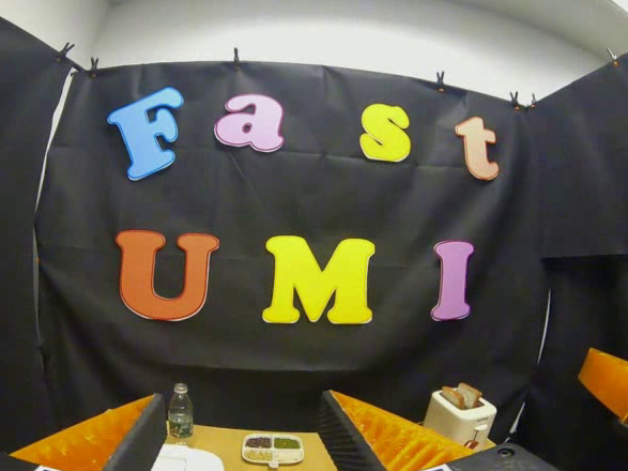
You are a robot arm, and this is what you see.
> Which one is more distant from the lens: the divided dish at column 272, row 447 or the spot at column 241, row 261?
spot at column 241, row 261
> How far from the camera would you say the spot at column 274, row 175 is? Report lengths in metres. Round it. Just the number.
1.02
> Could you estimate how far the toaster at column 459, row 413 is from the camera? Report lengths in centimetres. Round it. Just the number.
65
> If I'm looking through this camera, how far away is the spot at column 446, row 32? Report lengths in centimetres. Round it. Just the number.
142
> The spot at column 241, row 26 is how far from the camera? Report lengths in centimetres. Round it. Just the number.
133
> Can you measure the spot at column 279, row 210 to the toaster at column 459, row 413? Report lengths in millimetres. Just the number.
803
